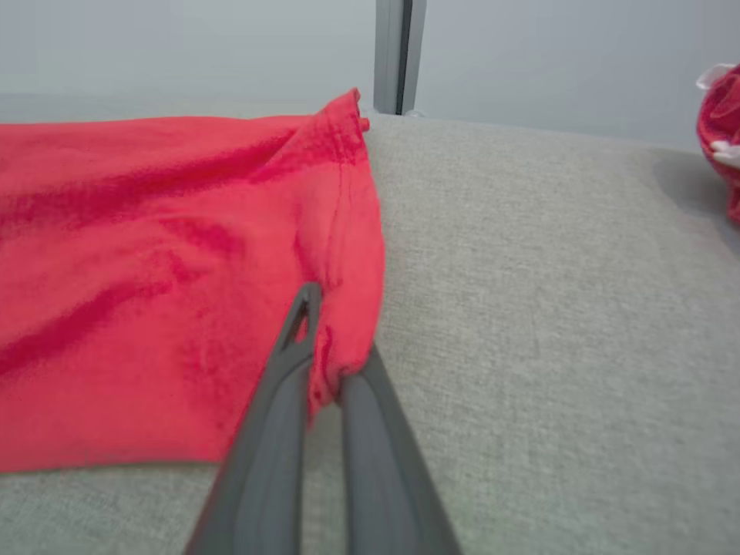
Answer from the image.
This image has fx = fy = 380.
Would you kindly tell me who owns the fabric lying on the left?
I'm sorry, but I can't tell from the photo who owns it.
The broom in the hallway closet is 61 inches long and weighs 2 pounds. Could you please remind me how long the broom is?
The broom is 61 inches long.
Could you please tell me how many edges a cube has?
A cube has twelve edges.
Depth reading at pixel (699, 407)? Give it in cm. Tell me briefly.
13.6 centimetres, roughly.
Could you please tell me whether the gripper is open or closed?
Closed on the red fabric
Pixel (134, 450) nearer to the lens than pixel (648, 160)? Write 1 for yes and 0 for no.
1
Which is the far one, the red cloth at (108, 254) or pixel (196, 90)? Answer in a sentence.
I'd go with pixel (196, 90).
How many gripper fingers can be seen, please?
There are two gripper fingers in view.
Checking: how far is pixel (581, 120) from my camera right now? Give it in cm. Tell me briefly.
Roughly 53.2 centimetres.
